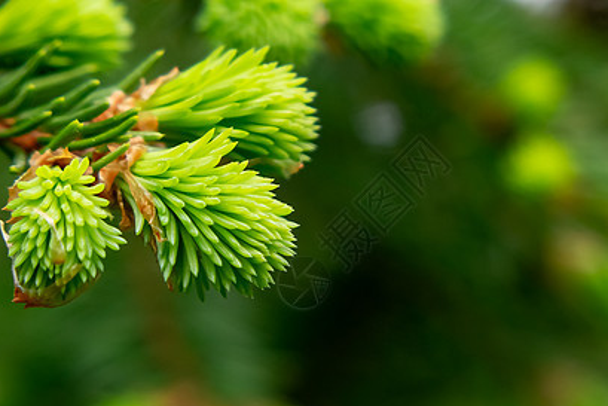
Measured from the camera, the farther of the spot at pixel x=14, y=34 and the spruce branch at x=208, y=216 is the spot at pixel x=14, y=34.
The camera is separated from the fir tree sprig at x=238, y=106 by 18.6 cm.
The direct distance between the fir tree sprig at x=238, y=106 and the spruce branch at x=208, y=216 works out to 2.1 cm.
